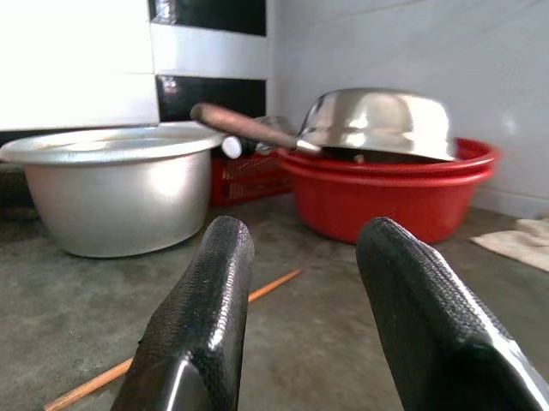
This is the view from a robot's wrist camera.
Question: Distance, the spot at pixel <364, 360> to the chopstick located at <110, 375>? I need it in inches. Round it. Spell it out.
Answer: Seven inches

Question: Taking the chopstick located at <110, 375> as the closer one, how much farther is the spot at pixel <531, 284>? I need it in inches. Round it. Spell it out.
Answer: Four inches

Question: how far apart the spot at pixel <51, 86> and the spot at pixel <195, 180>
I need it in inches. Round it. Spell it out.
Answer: Fifteen inches

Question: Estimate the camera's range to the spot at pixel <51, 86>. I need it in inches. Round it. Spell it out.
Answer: Twenty-three inches

